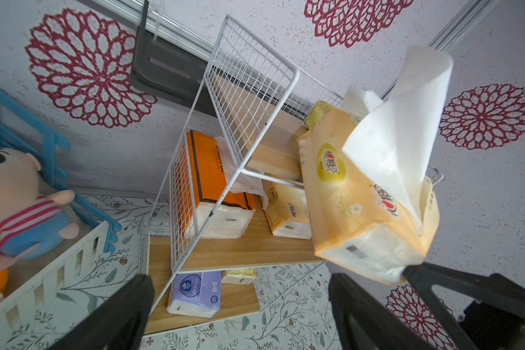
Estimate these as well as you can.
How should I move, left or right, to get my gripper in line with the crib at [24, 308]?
left
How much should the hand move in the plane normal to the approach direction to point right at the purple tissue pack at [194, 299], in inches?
left by 4.1 and down by 12.1
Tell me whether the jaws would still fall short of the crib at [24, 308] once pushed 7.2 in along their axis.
Nope.
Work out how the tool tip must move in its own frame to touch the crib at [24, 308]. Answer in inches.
left by 12.8, down by 8.2 and forward by 4.3
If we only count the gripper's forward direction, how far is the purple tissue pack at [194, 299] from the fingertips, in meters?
0.184
